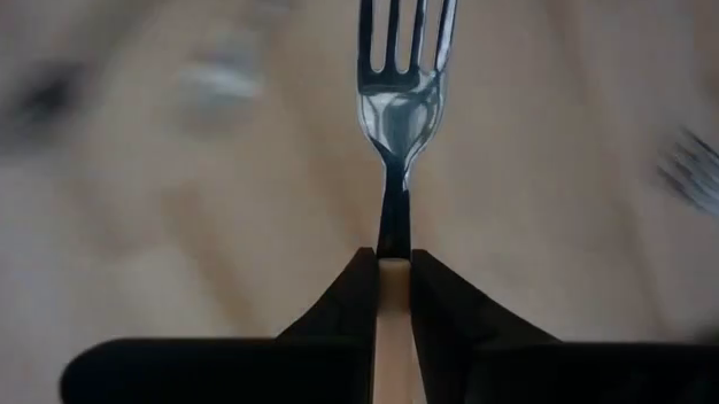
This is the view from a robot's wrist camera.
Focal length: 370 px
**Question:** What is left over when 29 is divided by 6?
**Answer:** The remainder is 5.

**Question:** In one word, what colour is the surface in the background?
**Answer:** Tan

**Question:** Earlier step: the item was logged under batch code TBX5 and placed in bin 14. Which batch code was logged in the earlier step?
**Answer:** The batch code logged was TBX5.

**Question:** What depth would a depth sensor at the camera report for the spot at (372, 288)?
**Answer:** 7.8 centimeters

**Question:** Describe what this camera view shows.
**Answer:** A dark gripper reaches in from the bottom of the view, and a shiny metal fork stands out in the middle with its tines pointing up. Behind it is a blurry, light brown surface. Part of another fork shows at the right edge, and there are indistinct dark and shiny shapes at the upper left.

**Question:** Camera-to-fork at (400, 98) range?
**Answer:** 9.1 centimeters

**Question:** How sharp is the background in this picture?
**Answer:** Very blurry

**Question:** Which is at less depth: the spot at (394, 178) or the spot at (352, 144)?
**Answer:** the spot at (394, 178)

